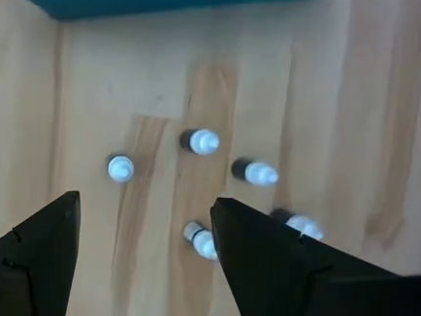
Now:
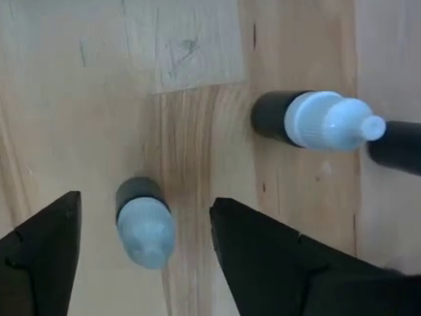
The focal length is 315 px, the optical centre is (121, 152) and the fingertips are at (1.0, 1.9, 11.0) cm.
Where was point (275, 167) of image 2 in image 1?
[186, 165]
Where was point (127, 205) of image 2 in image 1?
[111, 162]
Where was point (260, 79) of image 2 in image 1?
[187, 122]
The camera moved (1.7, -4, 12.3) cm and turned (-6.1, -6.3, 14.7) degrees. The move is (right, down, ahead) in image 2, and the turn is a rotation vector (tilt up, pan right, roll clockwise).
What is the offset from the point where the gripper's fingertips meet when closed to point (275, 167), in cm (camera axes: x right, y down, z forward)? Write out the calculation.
In image 1: (186, 165)
Lens distortion: small
Without the rotation = (186, 165) rotated by (6.1, 6.3, -14.7) degrees = (220, 110)
Disparity in y = 110 − 167 = -57 px
Pixels from centre = 110 − 152 = -42 px
Depth = (focal length × move down − pixels from centre × move ahead) / disparity = (315 × (-4) − (-42) × 12.3) / (-57) = (-1260 − (-516.6)) / (-57) = -743.4 / (-57) = 13.0 cm
Right of the camera = (x − centre x) × depth / focal length = (275 − 121) × 13.0 / 315 = 6.4 cm
Down from the camera = (y − centre y) × depth / focal length = (167 − 152) × 13.0 / 315 = 0.6 cm
Offset = (right, down, depth) − fingertips = (6.4, 0.6, 13.0) − (1.0, 1.9, 11.0) = (5.4, -1.3, 2.0) cm
Would closing now pinch that exact spot? no
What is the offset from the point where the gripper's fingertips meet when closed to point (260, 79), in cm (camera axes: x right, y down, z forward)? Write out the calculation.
In image 1: (187, 122)
Lens distortion: small
Without the rotation = (187, 122) rotated by (6.1, 6.3, -14.7) degrees = (211, 65)
Disparity in x = 211 − 260 = -49 px
Pixels from centre = 211 − 121 = 90 px
Depth = (focal length × move right − pixels from centre × move ahead) / disparity = (315 × 1.7 − 90 × 12.3) / (-49) = (535.5 − 1107) / (-49) = -571.5 / (-49) = 11.7 cm
Right of the camera = (x − centre x) × depth / focal length = (260 − 121) × 11.7 / 315 = 5.2 cm
Down from the camera = (y − centre y) × depth / focal length = (79 − 152) × 11.7 / 315 = -2.7 cm
Offset = (right, down, depth) − fingertips = (5.2, -2.7, 11.7) − (1.0, 1.9, 11.0) = (4.2, -4.6, 0.7) cm
Would closing now pinch that exact spot? no
